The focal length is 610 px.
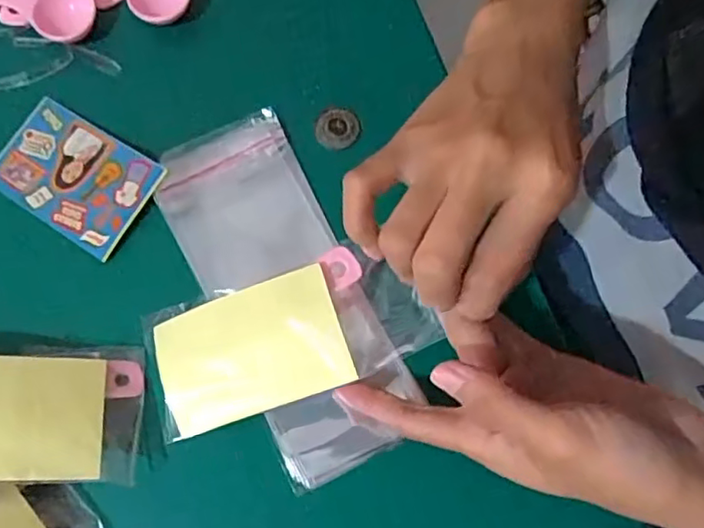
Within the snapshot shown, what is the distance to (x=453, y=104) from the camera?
253 millimetres

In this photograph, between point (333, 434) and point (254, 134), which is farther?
point (254, 134)

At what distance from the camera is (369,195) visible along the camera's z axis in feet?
0.800

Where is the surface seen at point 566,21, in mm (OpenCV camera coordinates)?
(89, -101, 284)

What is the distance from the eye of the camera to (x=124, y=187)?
32.6cm

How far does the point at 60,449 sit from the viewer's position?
263mm

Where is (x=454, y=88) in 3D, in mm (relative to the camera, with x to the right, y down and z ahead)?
(40, -69, 259)

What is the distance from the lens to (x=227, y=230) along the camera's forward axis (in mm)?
327

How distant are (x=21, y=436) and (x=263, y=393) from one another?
11.4 centimetres

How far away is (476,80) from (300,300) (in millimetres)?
119

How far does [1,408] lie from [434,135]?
0.227 meters

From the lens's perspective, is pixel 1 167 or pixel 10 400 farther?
pixel 1 167

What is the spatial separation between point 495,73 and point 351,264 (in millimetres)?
101

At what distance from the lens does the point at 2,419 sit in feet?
0.856

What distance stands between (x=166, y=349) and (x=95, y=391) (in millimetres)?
40

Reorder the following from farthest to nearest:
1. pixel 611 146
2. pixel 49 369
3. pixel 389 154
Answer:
pixel 611 146 > pixel 49 369 > pixel 389 154

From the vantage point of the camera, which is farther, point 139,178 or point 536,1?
point 139,178

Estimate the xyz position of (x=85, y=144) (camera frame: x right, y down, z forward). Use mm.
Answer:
(-150, -67, 337)

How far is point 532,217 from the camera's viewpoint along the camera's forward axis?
0.744 feet

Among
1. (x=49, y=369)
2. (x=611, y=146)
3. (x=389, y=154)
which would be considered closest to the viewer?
(x=389, y=154)

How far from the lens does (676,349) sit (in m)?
0.324

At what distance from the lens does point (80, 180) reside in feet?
1.084

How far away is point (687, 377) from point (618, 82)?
0.496 feet
